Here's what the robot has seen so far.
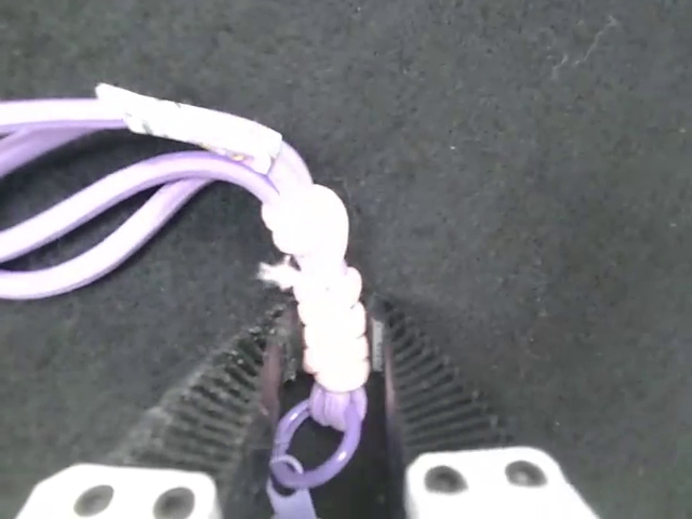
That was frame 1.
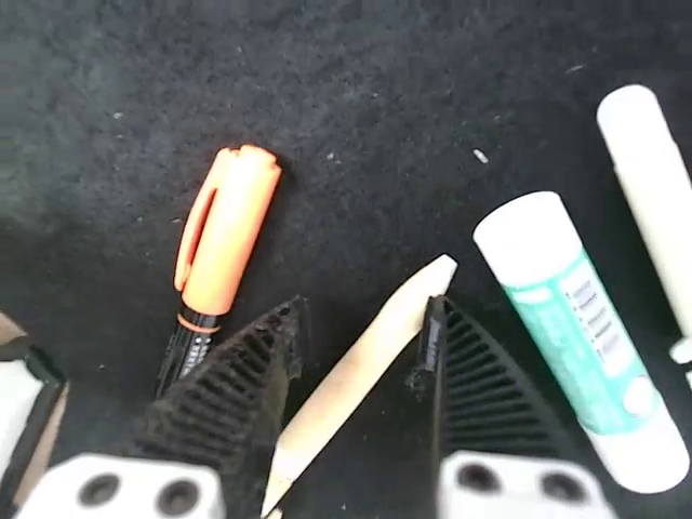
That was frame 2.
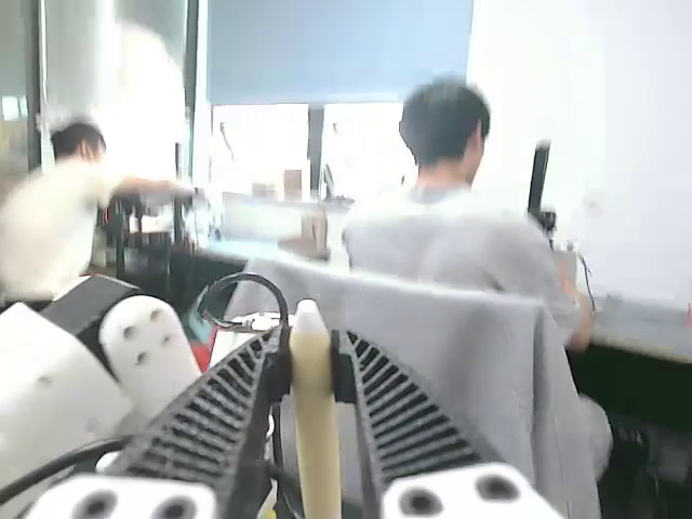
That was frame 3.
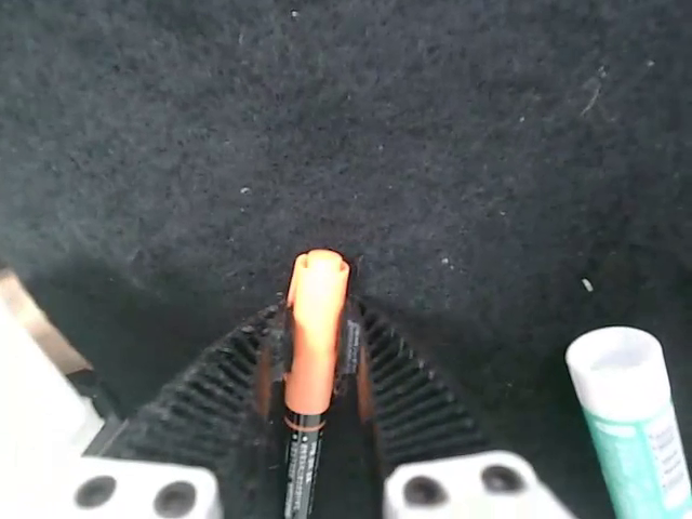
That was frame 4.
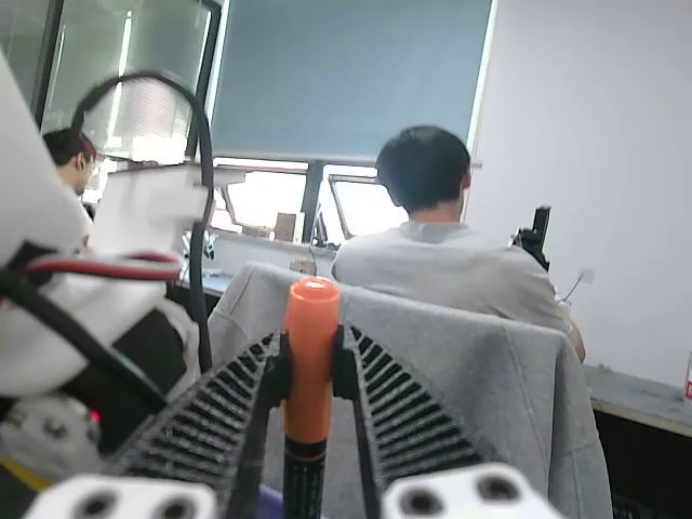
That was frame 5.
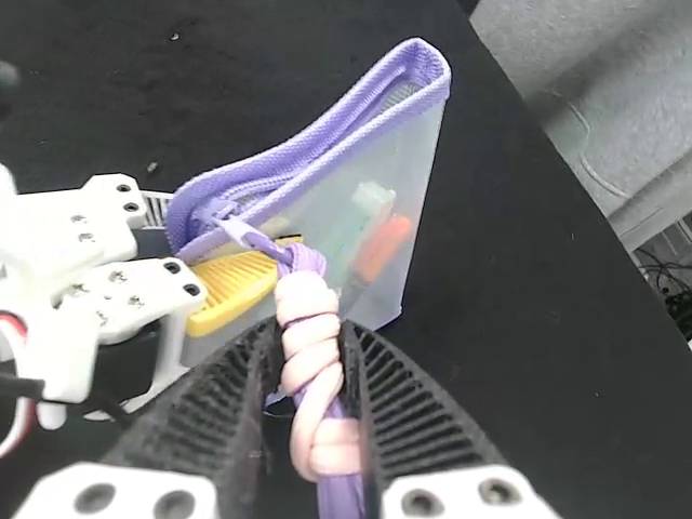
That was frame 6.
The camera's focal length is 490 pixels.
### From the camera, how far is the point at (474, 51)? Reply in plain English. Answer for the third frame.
239.9 centimeters or so.

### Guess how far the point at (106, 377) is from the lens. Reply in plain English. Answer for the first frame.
Roughly 12.3 centimeters from the viewpoint.

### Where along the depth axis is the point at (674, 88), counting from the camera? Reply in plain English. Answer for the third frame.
It's 195.7 centimeters away.

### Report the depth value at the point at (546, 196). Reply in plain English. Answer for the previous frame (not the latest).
It's about 224.6 centimeters away.

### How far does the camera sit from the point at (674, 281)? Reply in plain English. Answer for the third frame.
Approximately 199.1 centimeters.

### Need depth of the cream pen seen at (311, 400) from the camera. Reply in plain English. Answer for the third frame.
13.4 centimeters from the camera.

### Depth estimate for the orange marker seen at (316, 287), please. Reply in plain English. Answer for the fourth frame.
The depth is 11.8 centimeters.

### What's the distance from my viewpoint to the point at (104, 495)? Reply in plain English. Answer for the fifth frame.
Somewhere near 7.0 centimeters.

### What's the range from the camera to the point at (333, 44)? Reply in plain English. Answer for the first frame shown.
It's 12.2 centimeters away.

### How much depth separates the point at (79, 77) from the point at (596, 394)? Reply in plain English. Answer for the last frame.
Around 4.7 centimeters, I think.

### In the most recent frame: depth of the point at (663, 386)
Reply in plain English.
About 35.6 centimeters from the camera.

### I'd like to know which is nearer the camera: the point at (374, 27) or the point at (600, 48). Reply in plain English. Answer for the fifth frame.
The point at (600, 48) is nearer the lens.

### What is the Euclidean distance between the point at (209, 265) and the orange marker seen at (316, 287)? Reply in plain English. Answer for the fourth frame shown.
Estimated: 2.8 centimeters.

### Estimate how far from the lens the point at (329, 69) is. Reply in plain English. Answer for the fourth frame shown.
That's 10.4 centimeters.

